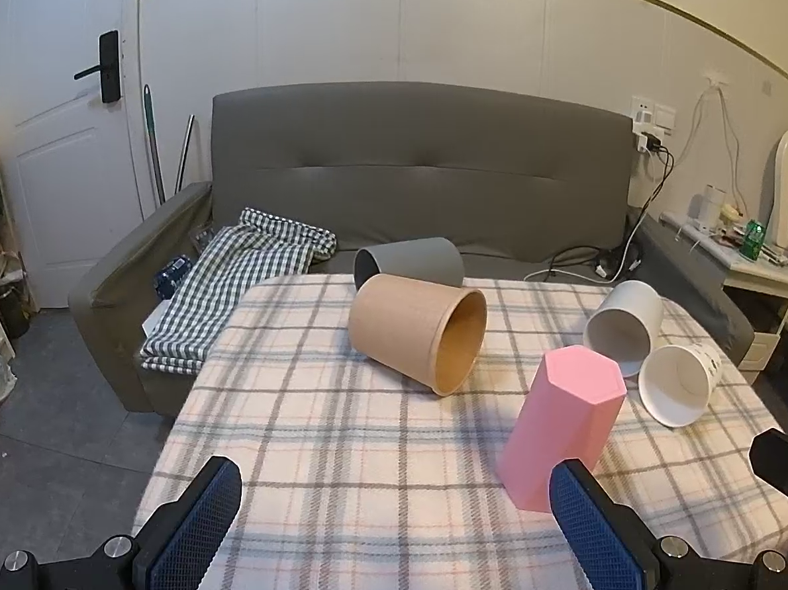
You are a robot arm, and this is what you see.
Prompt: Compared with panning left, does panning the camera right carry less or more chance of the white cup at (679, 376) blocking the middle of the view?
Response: more

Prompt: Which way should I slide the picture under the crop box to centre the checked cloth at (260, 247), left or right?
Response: right

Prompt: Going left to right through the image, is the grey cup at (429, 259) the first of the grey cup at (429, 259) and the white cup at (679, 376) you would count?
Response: yes

